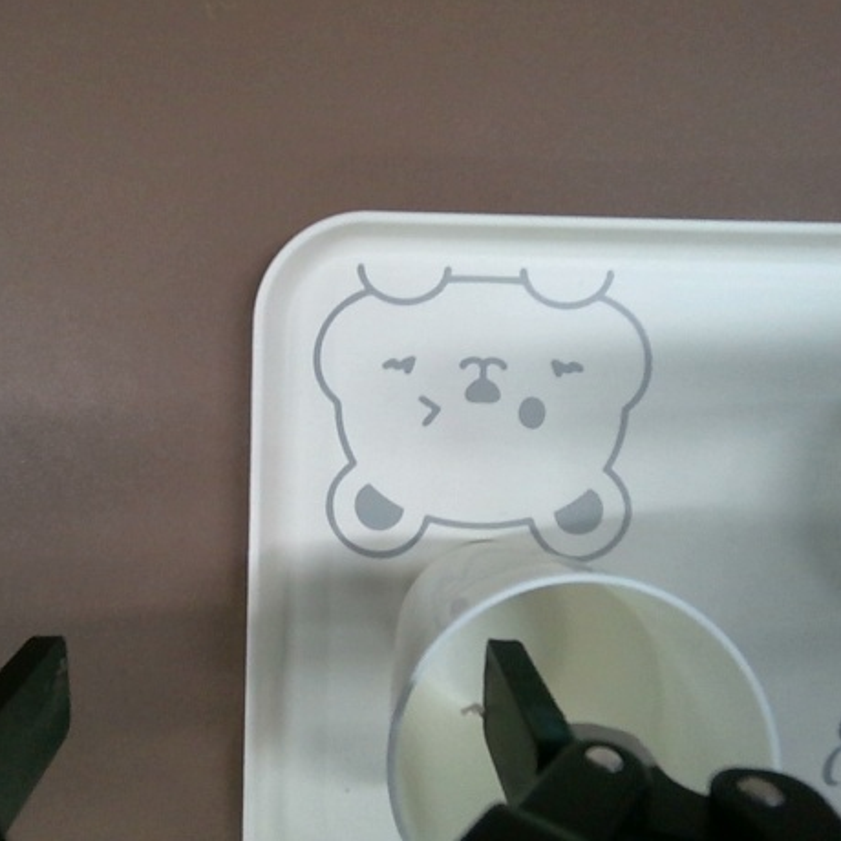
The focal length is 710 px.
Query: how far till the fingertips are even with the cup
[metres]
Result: 0.029 meters.
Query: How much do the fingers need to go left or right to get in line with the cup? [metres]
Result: Right: 0.095 meters.
